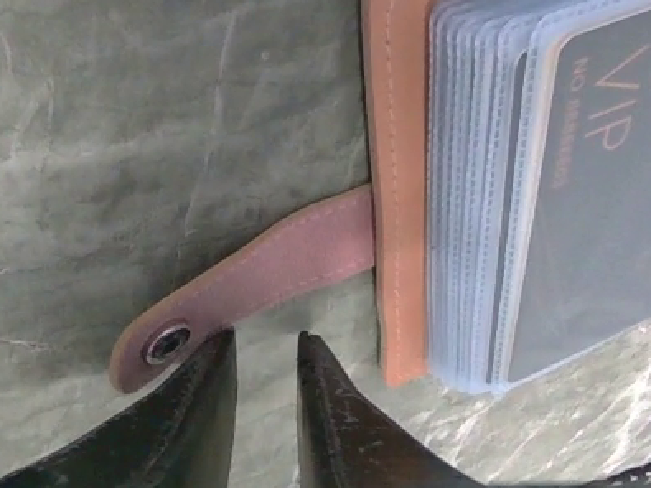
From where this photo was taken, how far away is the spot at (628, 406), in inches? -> Depth: 9.9in.
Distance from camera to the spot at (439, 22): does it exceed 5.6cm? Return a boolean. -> true
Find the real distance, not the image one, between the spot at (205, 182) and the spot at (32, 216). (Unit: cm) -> They're about 2.9cm apart.
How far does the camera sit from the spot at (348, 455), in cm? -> I'd estimate 8.3cm.
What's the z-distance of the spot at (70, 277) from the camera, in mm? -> Maybe 124mm.
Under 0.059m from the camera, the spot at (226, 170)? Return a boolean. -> false
